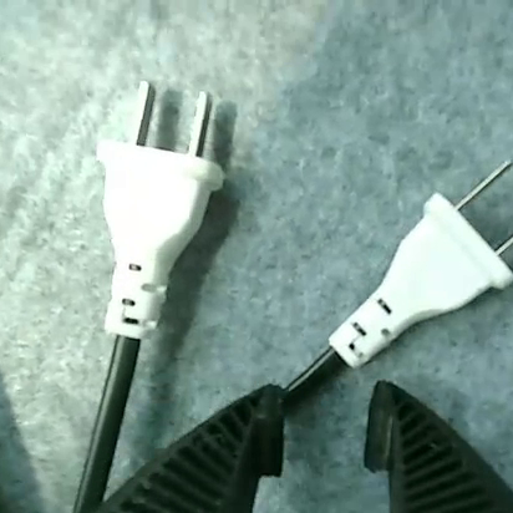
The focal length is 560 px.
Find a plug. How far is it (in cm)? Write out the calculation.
Pixel: (157, 189)
Edge pixels: (105, 212), (205, 207)
Apparent size = sqrt((205 - 105)**2 + (212 - 207)**2) = 100 px
True size ~ 2.2 cm
Distance = focal length * true size / apparent size = 560 * 2.2 / 100 = 12.3 cm
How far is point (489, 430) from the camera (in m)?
0.133
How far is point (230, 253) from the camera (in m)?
0.133
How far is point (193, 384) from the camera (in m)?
0.134
